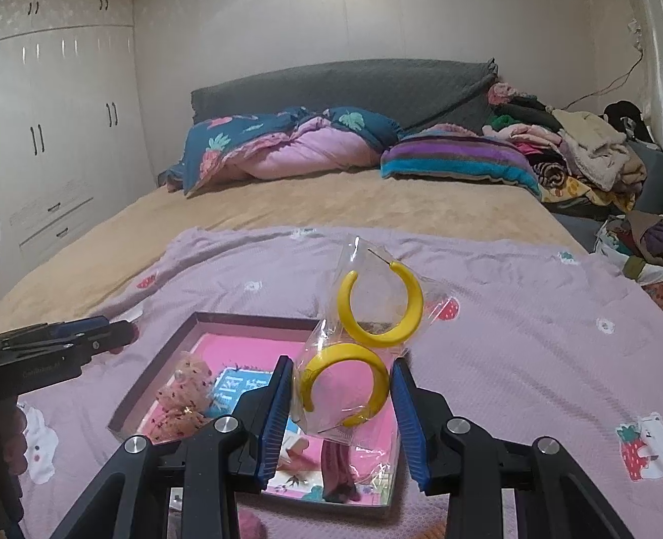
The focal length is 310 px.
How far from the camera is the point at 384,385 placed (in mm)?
112

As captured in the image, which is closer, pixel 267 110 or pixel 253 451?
pixel 253 451

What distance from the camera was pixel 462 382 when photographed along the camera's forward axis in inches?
12.22

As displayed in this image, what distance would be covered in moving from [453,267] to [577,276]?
0.256 meters

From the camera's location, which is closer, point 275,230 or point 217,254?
point 217,254

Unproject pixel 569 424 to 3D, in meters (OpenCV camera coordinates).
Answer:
(0.253, 0.160, 0.225)

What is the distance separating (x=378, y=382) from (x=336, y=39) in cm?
232.6

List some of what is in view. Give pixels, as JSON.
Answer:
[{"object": "fuzzy pink hair tie", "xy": [183, 397]}]

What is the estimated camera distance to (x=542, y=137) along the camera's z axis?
1187mm

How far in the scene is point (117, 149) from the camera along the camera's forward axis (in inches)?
81.57

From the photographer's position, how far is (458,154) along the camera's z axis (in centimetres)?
103.0

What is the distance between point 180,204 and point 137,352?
3.216ft

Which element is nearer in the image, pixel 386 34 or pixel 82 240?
pixel 82 240

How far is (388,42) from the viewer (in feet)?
5.503

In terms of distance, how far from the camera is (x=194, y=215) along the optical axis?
1036 mm

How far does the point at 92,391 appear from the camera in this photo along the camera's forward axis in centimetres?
33.4

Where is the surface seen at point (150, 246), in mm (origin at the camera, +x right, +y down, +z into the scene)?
(-542, -75, 817)

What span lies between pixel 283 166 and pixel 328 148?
0.203 meters
